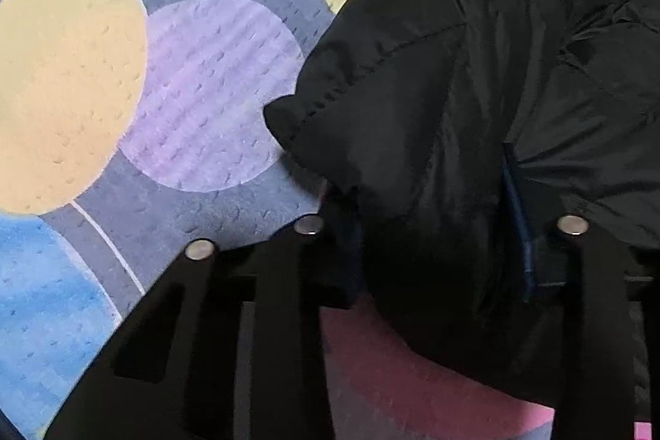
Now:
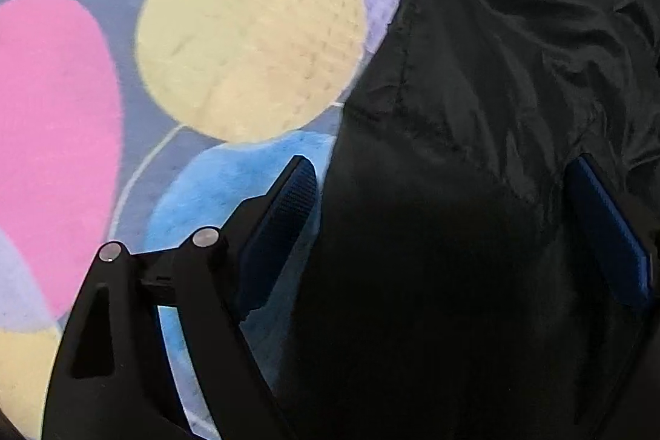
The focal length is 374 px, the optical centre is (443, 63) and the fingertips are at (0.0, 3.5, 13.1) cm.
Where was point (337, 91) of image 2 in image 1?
[78, 188]
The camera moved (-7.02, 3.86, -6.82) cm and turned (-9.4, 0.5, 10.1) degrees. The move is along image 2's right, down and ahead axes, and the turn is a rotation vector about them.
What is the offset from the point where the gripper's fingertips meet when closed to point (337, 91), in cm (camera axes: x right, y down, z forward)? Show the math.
In image 1: (78, 188)
Lens distortion: too large to triangulate
Depth by eye ~ 14.4 cm
Right of the camera = (x - centre x) * depth / focal length = (337 - 443) * 14.4 / 374 = -4.1 cm
Down from the camera = (y - centre y) * depth / focal length = (91 - 63) * 14.4 / 374 = 1.1 cm
From the fingertips = (right, down, depth) - fingertips = (-4.1, 1.1, 14.4) - (0.0, 3.5, 13.1) = (-4.1, -2.4, 1.3) cm
Between the fingers? no
